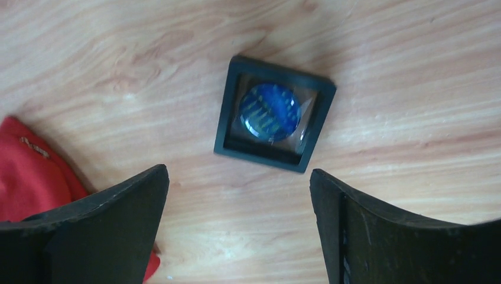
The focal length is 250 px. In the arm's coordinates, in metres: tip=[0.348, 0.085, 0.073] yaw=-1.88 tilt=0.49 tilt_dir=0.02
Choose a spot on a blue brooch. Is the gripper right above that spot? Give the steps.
Blue brooch: pixel (268, 107)
Going straight down, the gripper lands at: (251, 137)
Gap right in the picture ~ 0.013 m
Gap up in the picture ~ 0.026 m
Picture right, in the arm's axes = (cos(yaw), sin(yaw)) = (cos(-1.88), sin(-1.88)) = (-0.304, -0.953)
Picture up, in the arm's axes = (-sin(yaw), cos(yaw)) = (0.953, -0.304)
Move = gap right * picture right + gap up * picture up = 0.013 * (-0.304, -0.953) + 0.026 * (0.953, -0.304) = (0.021, -0.020) m
New position = tip + move = (0.348, 0.085) + (0.021, -0.020) = (0.369, 0.065) m
Distance to move = sqrt(0.021**2 + (-0.020)**2) = 0.029 m
Lined up (within 0.02 m)? 0.029 >= 0.02, so no
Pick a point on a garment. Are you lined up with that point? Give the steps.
Garment: pixel (41, 184)
Going straight down, the gripper lands at: (251, 137)
Gap right in the picture ~ -0.179 m
Gap up in the picture ~ -0.044 m
Picture right, in the arm's axes = (cos(yaw), sin(yaw)) = (cos(-1.88), sin(-1.88)) = (-0.304, -0.953)
Picture up, in the arm's axes = (-sin(yaw), cos(yaw)) = (0.953, -0.304)
Move = gap right * picture right + gap up * picture up = -0.179 * (-0.304, -0.953) + (-0.044) * (0.953, -0.304) = (0.012, 0.184) m
New position = tip + move = (0.348, 0.085) + (0.012, 0.184) = (0.360, 0.269) m
Distance to move = sqrt(0.012**2 + 0.184**2) = 0.184 m
Lined up (within 0.02 m)? 0.184 >= 0.02, so no
